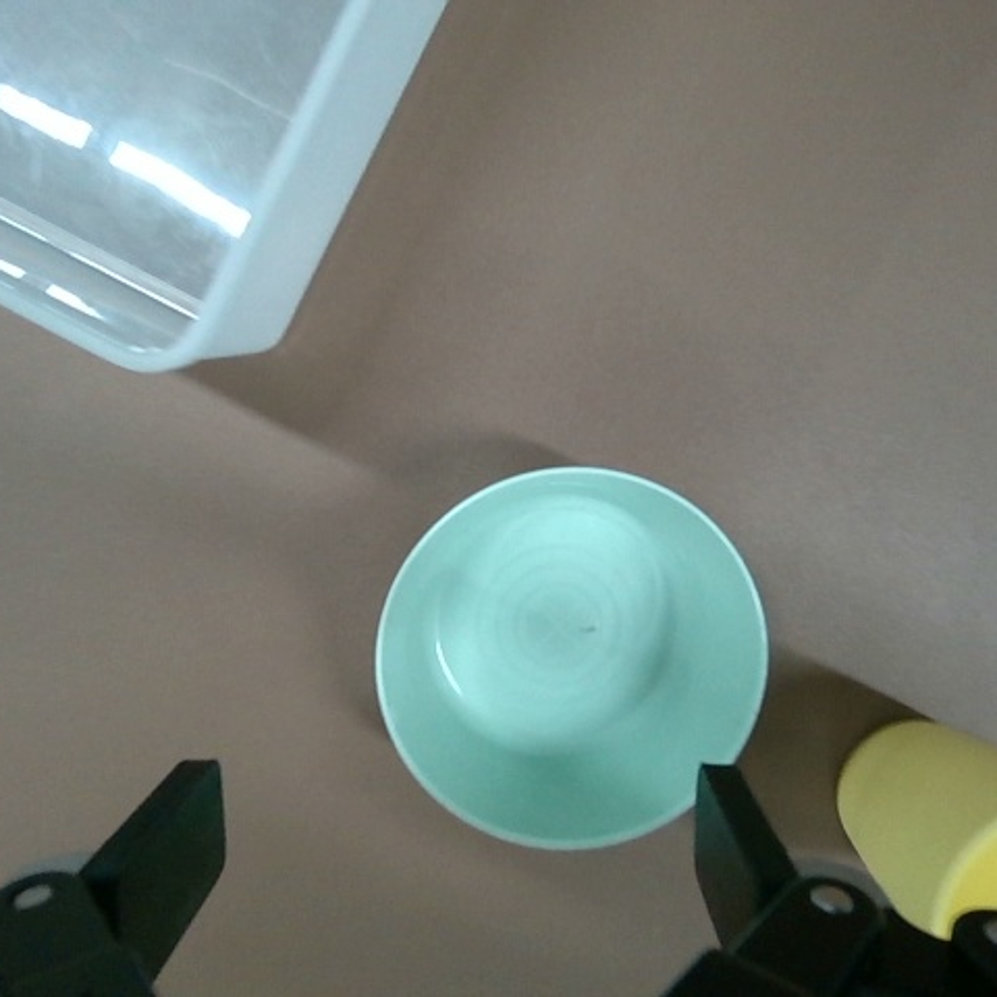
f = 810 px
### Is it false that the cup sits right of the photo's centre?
No

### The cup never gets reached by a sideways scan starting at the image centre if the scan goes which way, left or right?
Left

